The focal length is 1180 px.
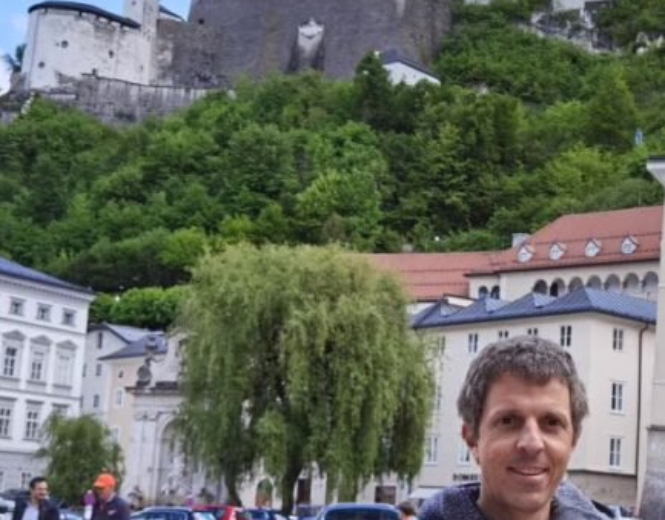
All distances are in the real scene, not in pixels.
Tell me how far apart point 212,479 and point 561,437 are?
3690cm

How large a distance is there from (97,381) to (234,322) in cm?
4214

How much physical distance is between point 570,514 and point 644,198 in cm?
6915

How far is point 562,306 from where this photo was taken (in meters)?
45.1

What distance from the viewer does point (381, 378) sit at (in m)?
36.6

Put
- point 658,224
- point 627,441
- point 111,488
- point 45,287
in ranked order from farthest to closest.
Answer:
1. point 45,287
2. point 658,224
3. point 627,441
4. point 111,488

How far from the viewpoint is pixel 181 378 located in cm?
3807

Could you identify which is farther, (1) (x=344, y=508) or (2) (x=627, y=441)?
(2) (x=627, y=441)

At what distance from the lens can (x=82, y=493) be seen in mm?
53270

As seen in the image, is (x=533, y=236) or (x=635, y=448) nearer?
(x=635, y=448)

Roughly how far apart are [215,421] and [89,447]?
19.7 m

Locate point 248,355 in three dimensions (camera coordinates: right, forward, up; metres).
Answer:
(-2.55, 36.86, -2.94)

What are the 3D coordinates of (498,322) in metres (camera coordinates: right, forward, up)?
(7.02, 49.41, -2.67)

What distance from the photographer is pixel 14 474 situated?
64795 mm

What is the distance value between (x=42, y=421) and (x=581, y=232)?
1220 inches

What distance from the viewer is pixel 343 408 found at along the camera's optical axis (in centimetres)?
3604

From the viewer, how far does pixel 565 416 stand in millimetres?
2432

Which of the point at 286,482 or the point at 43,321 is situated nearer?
the point at 286,482

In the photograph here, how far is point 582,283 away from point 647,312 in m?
7.62

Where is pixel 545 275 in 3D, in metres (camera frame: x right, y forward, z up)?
(10.14, 55.27, -0.73)

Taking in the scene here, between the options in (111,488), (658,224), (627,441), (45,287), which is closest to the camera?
(111,488)

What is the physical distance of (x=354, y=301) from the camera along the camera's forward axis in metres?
37.2

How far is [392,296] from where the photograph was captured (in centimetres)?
3856
